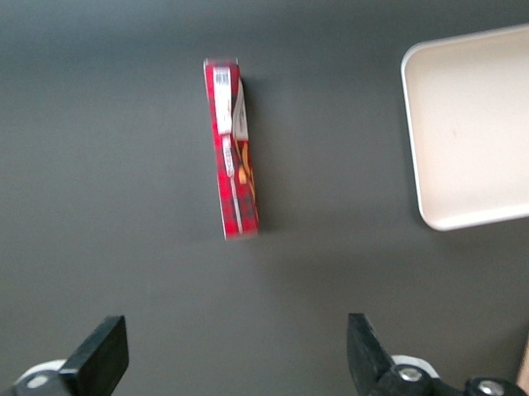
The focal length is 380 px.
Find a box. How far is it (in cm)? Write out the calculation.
Pixel: (231, 147)
Opposite edges: (221, 62), (242, 235)
Span in the image = √((242 − 221)² + (235 − 62)²) = 174 px
Actual span ≈ 20.7 cm
Distance = focal length × actual span ÷ span in the image = 380 × 20.7 ÷ 174 = 45.2 cm
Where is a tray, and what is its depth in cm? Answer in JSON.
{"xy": [493, 122], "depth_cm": 54.7}
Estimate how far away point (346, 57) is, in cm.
53.8
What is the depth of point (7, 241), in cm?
56.5
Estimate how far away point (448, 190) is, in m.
0.557
